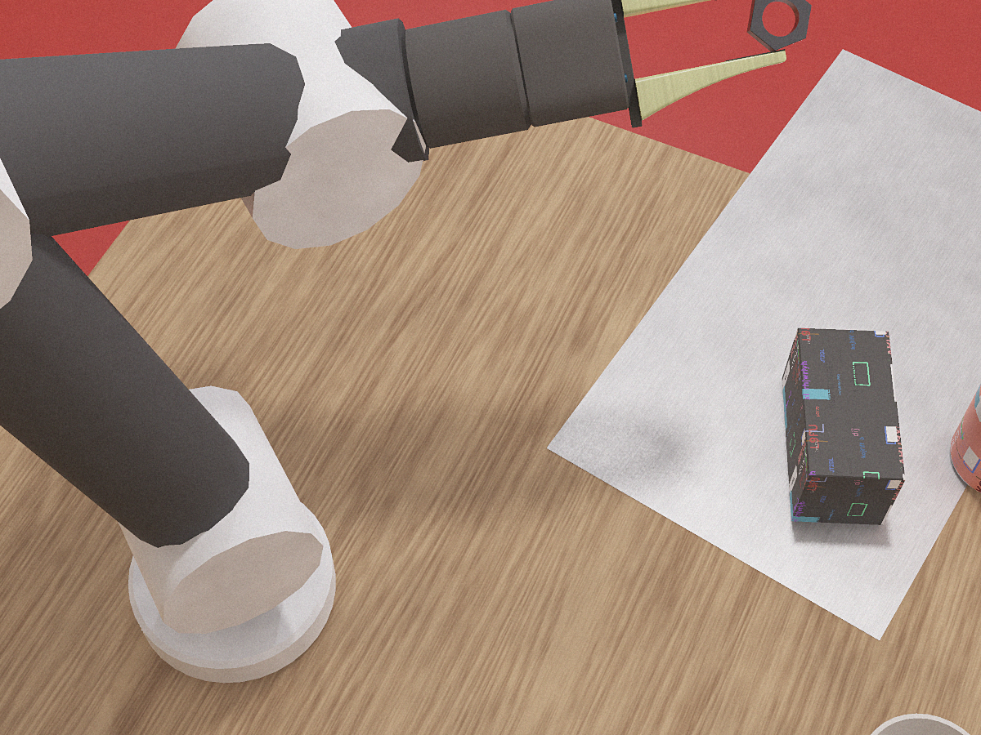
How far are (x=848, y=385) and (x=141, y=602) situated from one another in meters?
0.53

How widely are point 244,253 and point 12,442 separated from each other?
241 mm

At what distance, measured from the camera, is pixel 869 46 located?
2.63 m

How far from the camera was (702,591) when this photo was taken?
107.8cm

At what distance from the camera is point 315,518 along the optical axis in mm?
1074

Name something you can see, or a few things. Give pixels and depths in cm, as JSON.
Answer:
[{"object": "nut", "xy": [771, 40], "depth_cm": 85.1}]

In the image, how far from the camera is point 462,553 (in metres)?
1.09

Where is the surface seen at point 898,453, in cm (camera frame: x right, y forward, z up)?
(28.7, 105.4, -6.1)

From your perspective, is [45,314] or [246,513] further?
[246,513]

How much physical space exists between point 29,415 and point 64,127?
6.02 inches

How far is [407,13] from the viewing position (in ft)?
8.76

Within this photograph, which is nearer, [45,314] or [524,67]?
[45,314]

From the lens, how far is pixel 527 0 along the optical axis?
2.69 metres

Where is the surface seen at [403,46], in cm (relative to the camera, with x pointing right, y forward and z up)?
(-4.9, 85.0, 18.2)

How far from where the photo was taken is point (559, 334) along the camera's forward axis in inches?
47.09

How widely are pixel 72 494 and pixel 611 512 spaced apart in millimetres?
403

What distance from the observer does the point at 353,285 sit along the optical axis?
1222mm

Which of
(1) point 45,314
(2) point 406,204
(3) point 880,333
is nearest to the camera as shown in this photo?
(1) point 45,314
